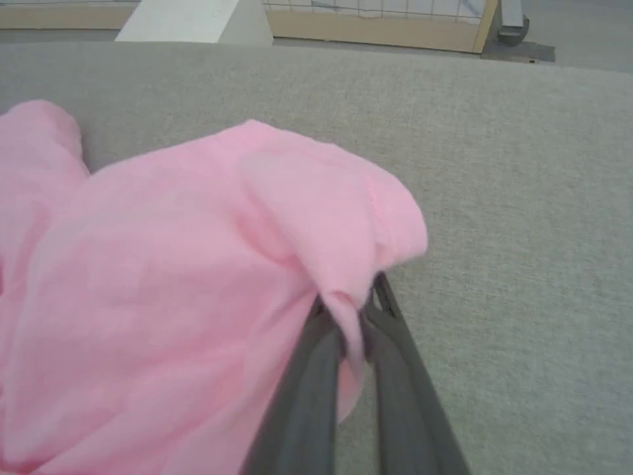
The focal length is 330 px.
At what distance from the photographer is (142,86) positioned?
23.8 cm

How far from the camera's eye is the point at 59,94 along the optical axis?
0.248m

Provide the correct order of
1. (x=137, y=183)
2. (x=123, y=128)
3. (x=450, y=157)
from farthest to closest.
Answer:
1. (x=123, y=128)
2. (x=450, y=157)
3. (x=137, y=183)

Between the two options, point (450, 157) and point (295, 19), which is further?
point (295, 19)

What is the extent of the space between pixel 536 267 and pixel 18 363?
0.220 meters

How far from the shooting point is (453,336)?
0.461 ft

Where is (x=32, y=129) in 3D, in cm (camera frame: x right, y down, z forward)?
(-16.6, -6.3, 19.8)

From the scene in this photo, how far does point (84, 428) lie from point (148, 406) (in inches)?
1.10

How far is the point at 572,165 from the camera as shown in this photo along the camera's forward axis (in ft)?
0.543

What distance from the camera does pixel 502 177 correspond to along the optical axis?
6.61 inches

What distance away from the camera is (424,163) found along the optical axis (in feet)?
0.583

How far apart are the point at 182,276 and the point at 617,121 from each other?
247 mm

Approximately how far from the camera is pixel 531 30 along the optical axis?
651 mm

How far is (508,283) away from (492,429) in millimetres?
63

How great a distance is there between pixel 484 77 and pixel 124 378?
25.2 centimetres

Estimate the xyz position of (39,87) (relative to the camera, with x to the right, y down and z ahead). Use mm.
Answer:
(-210, -114, 256)

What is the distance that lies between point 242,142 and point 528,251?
0.150 meters

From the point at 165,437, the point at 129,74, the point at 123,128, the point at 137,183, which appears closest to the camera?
the point at 165,437

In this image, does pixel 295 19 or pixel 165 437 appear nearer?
pixel 165 437

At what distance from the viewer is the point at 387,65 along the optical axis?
0.218m

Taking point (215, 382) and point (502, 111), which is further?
point (502, 111)

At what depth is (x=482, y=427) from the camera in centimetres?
12.6

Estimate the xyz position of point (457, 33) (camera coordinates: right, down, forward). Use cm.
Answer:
(28.3, -41.0, 62.3)
